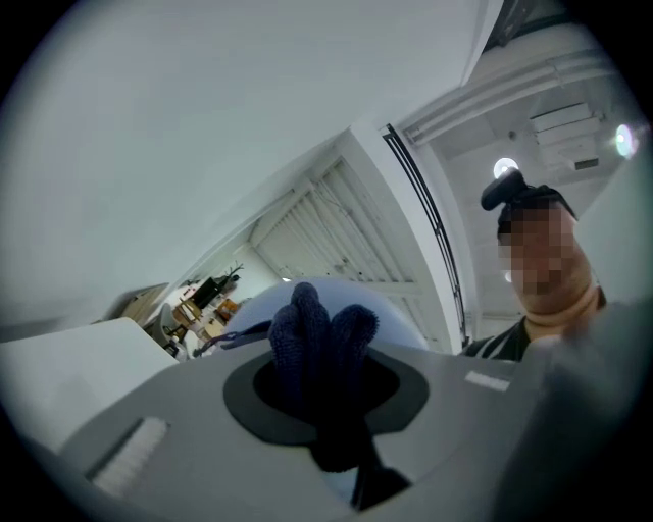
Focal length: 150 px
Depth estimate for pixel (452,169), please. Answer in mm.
2190 millimetres
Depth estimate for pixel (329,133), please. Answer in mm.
848 millimetres
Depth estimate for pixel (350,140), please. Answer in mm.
1002 millimetres
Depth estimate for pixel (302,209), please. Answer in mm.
2485 millimetres
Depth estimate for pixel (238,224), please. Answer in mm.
1503 millimetres
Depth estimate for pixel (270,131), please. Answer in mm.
475 millimetres
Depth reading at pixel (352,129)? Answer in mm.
951 millimetres
